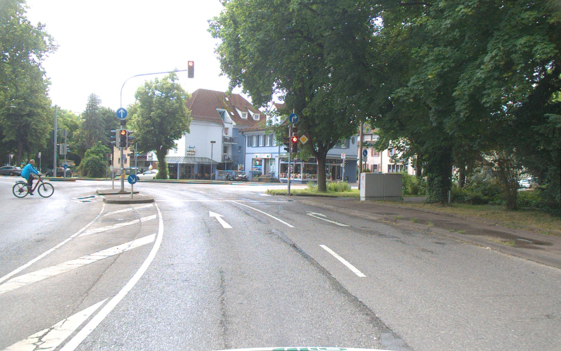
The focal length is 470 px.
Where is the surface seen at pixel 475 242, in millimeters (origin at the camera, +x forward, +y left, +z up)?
(9912, -3999, -1391)

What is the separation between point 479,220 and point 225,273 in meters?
9.14

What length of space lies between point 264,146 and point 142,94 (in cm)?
2271

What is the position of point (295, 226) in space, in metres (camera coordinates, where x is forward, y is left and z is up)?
(12.75, -0.29, -1.39)

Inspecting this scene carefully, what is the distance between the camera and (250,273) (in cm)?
711

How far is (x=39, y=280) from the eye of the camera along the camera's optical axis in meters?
6.68

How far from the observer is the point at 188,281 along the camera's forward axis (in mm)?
6591

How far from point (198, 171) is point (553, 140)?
67733mm

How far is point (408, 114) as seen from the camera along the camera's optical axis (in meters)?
21.8

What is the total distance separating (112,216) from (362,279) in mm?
10544

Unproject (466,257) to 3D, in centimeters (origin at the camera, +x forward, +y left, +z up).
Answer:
(833, -320, -142)

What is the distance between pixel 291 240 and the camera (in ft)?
33.9

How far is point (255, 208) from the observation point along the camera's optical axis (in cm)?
1824

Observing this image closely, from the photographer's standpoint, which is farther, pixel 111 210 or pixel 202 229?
pixel 111 210

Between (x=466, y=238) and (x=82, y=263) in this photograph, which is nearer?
(x=82, y=263)

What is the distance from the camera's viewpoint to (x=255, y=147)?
70897 mm

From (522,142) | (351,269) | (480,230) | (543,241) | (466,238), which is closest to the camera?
(351,269)

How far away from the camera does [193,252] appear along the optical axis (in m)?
8.80

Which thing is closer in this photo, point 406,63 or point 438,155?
point 406,63

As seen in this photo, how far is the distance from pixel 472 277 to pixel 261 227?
21.9ft

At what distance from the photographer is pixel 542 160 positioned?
12124mm

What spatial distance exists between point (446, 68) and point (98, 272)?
9.21 m

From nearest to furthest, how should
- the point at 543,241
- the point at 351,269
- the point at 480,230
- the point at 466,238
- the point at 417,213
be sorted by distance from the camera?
the point at 351,269, the point at 543,241, the point at 466,238, the point at 480,230, the point at 417,213
